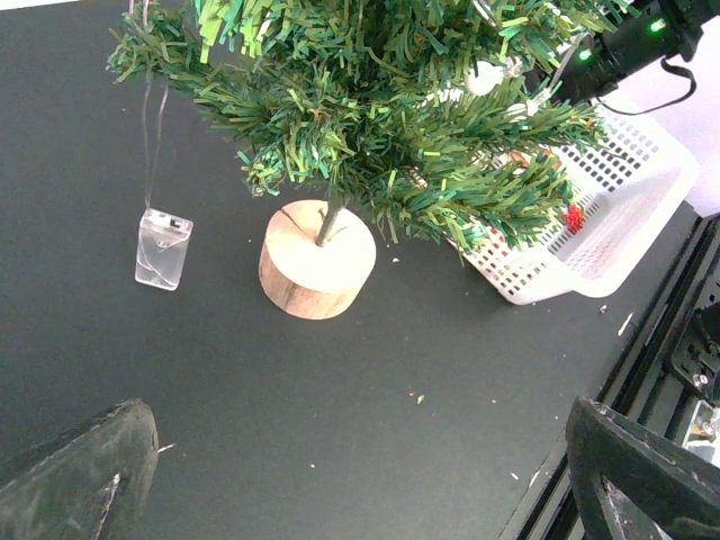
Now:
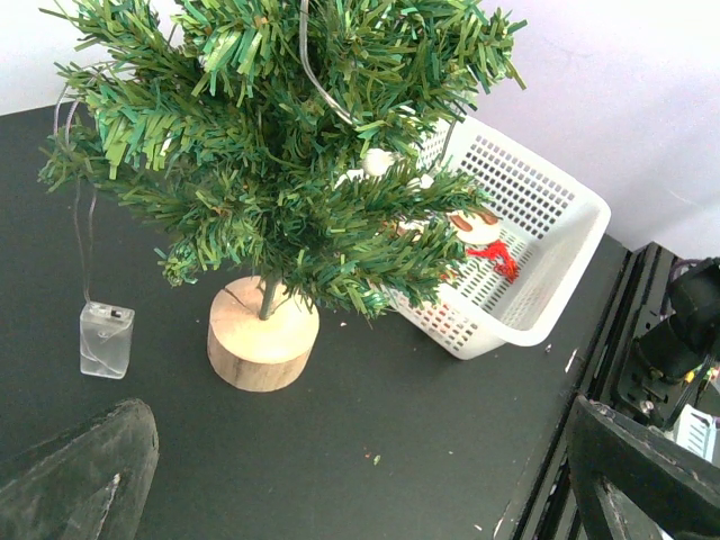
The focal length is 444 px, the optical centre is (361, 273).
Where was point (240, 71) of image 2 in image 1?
out of view
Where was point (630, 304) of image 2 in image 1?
[694, 273]
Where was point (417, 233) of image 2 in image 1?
[520, 166]
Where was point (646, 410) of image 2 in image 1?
[699, 383]
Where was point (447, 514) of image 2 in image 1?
[485, 460]
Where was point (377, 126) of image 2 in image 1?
[519, 24]
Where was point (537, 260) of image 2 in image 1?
[604, 213]
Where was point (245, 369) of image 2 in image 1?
[298, 295]
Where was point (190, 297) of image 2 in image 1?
[248, 215]
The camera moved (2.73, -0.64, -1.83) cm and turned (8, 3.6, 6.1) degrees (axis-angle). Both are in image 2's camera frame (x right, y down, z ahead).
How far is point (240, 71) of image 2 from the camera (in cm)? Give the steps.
In image 1: out of view, so can't triangulate
Depth by eye ~ 15.8 cm
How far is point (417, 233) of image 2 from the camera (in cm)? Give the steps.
In image 1: (520, 166)
Lens distortion: small
Corrected for the turn = (520, 166) rotated by (-8, -3.6, -6.1) degrees = (477, 217)
Shift in x = 477 - 417 = 60 px
Pixels from centre = 477 - 361 = 116 px
Depth = (focal length * move right - pixels from centre * move ahead) / shift = (444 * 2.73 - 116 * (-1.83)) / 60 = (1212.12 - (-212.28)) / 60 = 1424.4 / 60 = 23.7 cm
